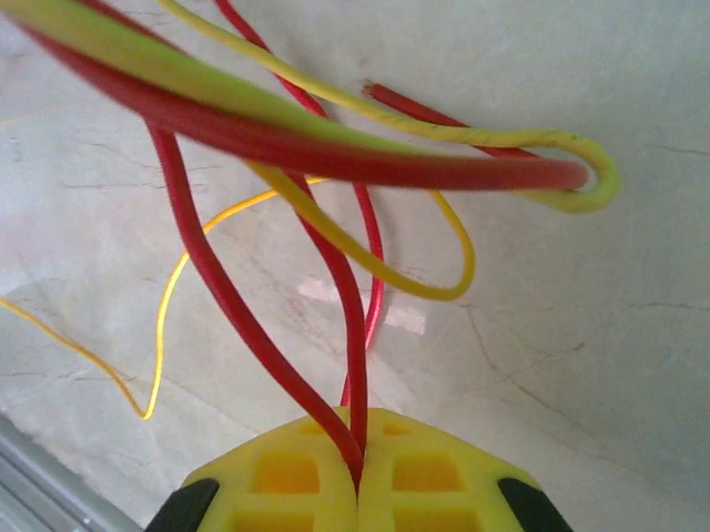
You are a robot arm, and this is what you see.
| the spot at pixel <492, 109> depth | 8.6 centimeters. |
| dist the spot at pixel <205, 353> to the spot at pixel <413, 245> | 8.6 centimeters. |
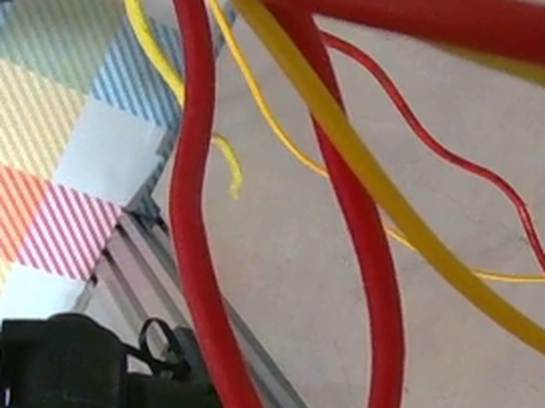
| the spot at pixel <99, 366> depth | 45.5 centimeters. |
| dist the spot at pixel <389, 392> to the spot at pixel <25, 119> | 69.7 centimeters. |
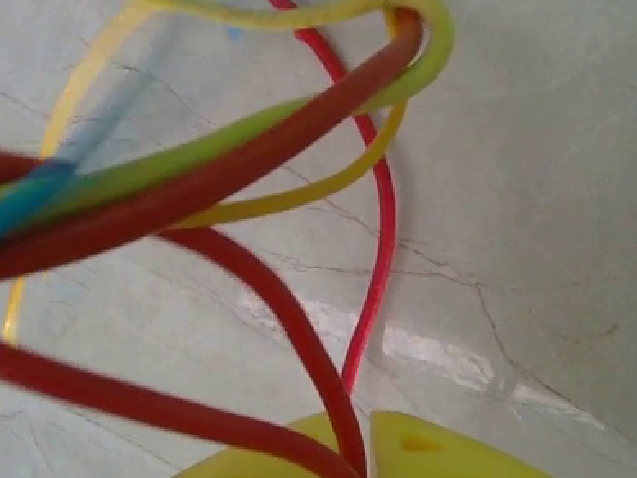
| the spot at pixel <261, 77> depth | 12.8 centimeters. |
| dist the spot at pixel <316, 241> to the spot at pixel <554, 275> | 4.6 centimeters. |
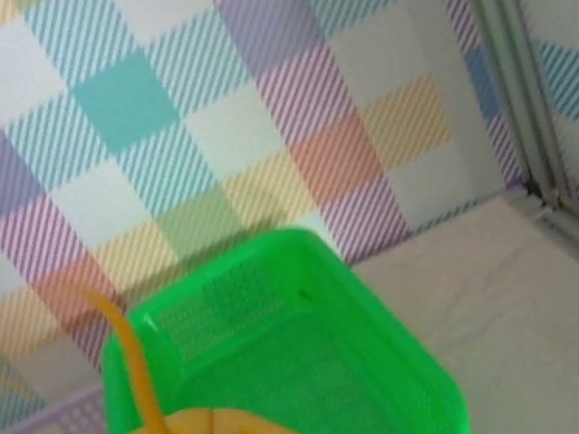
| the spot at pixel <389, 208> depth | 75.8 centimeters. |
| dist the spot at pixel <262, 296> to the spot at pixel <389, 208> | 18.8 centimeters. |
